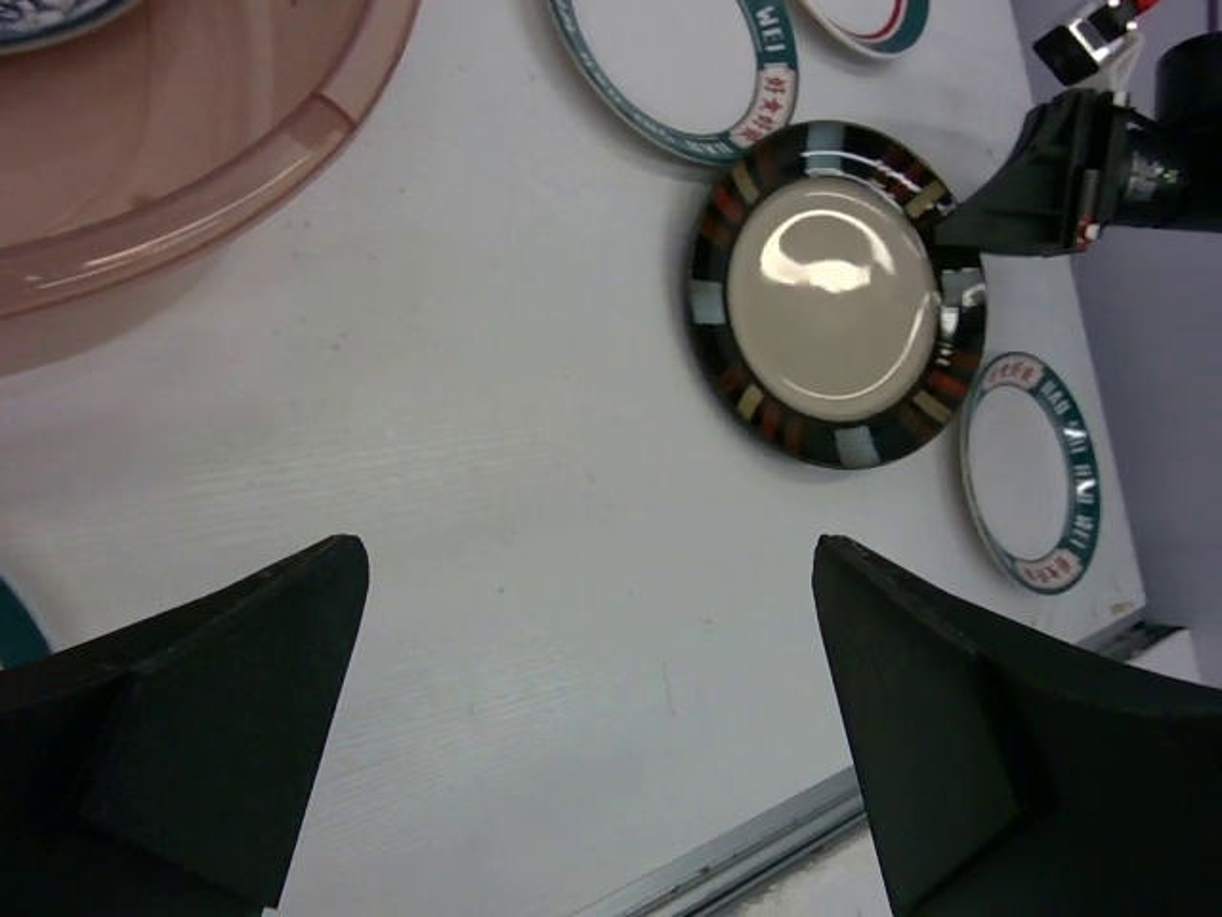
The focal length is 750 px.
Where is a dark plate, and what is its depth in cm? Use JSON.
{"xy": [833, 297], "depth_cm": 52.2}
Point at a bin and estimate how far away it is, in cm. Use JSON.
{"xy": [191, 191], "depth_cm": 17.3}
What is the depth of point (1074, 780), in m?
0.065
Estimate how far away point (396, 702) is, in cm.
32.9
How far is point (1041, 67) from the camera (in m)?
0.765
